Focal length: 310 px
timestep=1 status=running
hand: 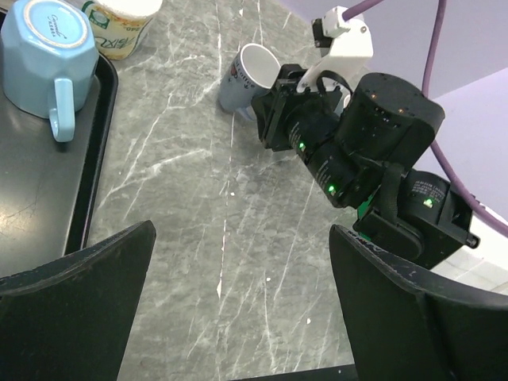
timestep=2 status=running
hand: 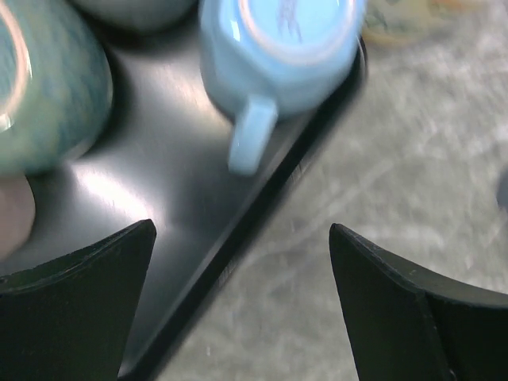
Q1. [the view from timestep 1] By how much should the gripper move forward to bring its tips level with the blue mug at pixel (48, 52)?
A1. Around 175 mm.

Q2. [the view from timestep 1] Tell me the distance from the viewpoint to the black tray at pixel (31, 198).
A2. Around 320 mm.

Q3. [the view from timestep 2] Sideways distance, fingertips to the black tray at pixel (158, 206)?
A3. Left: 66 mm.

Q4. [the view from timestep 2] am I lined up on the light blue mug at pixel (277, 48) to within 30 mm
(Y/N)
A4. N.

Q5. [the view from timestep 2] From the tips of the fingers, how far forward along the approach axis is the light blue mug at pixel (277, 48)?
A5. Around 41 mm.

